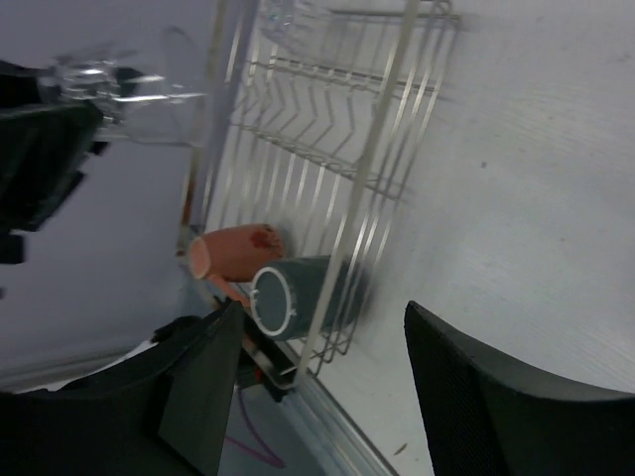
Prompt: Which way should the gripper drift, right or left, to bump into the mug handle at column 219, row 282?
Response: left

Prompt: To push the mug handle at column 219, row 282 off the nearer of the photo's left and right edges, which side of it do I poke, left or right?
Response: right

